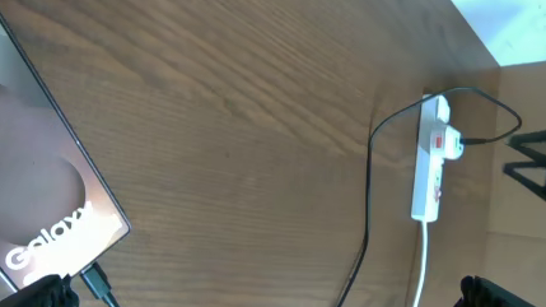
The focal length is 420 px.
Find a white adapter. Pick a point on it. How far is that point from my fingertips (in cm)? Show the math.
Where the fingertips would meet: at (271, 300), depth ~ 9.5 cm
White adapter: at (441, 147), depth ~ 63.2 cm
Forward = object depth - fingertip depth = 63.2 - 9.5 = 53.7 cm
Right of the fingertips ~ 25.4 cm
Down from the fingertips ~ -4.4 cm
Distance = sqrt(forward**2 + right**2 + down**2) = sqrt(53.7**2 + 25.4**2 + (-4.4)**2) = 59.6 cm
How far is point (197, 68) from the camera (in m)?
0.344
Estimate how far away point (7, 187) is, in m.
0.237
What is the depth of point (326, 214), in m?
0.486
